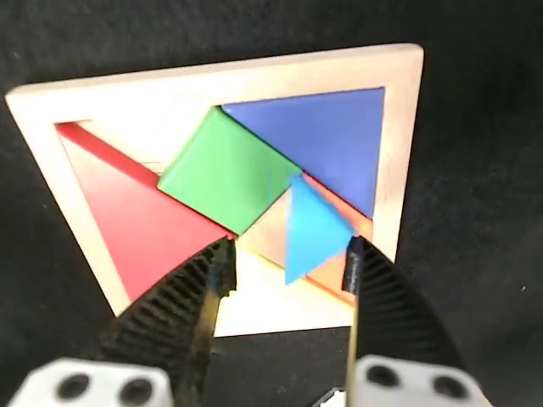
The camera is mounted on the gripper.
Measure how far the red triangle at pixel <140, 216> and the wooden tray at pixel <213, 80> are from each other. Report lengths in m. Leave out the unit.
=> 0.059
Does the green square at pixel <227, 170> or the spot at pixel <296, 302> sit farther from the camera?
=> spot at pixel <296, 302>
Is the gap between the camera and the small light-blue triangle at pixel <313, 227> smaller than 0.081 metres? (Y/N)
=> N
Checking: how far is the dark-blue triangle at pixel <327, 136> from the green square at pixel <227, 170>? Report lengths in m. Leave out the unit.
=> 0.036
